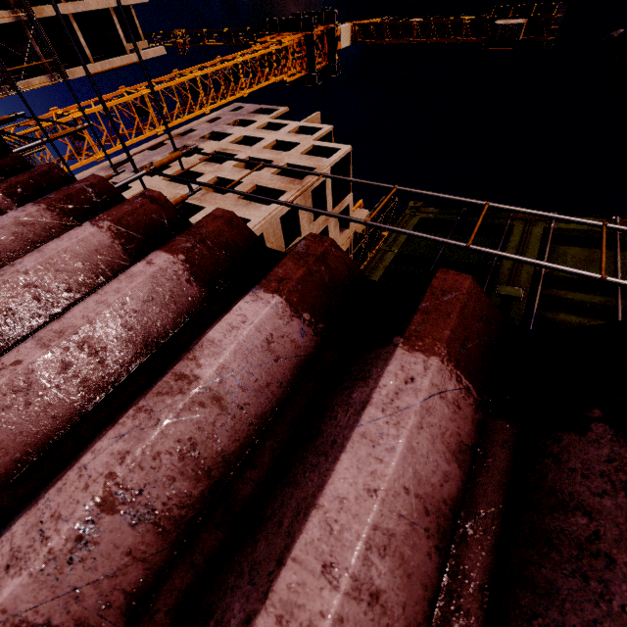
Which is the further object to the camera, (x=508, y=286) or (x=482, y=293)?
(x=508, y=286)

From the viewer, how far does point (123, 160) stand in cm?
2888

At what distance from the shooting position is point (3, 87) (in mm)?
24578

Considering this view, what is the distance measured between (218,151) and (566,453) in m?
32.6

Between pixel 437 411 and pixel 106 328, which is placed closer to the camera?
pixel 437 411

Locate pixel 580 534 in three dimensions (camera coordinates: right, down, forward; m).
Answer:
(0.50, 0.41, 0.58)

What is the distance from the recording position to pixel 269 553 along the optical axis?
0.59 meters

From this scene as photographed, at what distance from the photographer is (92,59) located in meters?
28.9

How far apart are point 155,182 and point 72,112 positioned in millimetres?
6648

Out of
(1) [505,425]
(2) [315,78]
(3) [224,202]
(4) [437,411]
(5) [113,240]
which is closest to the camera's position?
(4) [437,411]

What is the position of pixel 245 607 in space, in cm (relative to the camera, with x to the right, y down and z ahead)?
(-12, 50, 53)

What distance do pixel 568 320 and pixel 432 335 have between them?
1.93 m

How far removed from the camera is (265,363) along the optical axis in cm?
91

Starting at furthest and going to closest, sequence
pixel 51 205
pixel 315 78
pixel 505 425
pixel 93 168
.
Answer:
pixel 315 78 > pixel 93 168 > pixel 51 205 > pixel 505 425

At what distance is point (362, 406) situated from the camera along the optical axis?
738 millimetres

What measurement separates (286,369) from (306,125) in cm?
3522

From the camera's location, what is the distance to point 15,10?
23.8 m

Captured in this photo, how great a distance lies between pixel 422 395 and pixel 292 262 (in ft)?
2.06

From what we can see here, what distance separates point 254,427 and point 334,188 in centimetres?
3148

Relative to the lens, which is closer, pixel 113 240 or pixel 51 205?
pixel 113 240

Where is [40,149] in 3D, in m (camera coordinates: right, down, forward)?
(-6.89, -4.14, 7.92)

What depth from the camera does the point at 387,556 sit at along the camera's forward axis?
1.88 ft

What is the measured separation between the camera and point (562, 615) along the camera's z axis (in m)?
0.52
